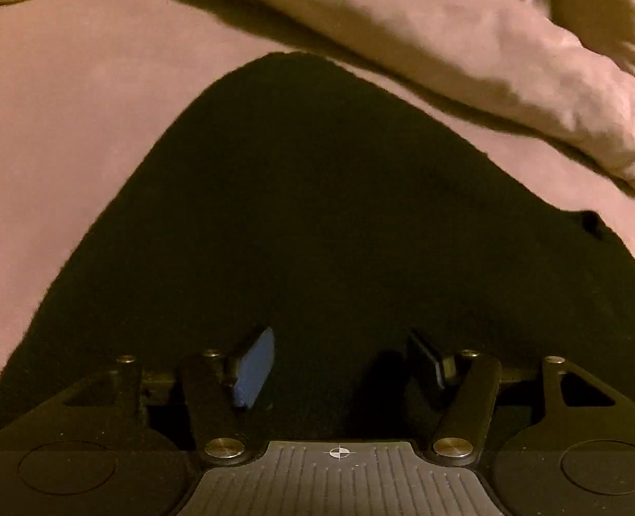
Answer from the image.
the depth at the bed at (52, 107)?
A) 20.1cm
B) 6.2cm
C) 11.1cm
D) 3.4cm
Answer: A)
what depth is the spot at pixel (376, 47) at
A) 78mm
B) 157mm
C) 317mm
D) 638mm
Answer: C)
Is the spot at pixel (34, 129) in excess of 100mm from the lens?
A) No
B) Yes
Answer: B)
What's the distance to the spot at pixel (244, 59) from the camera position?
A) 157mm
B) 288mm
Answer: B)
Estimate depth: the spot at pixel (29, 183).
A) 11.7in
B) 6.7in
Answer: B)
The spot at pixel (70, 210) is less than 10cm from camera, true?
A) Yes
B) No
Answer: B)
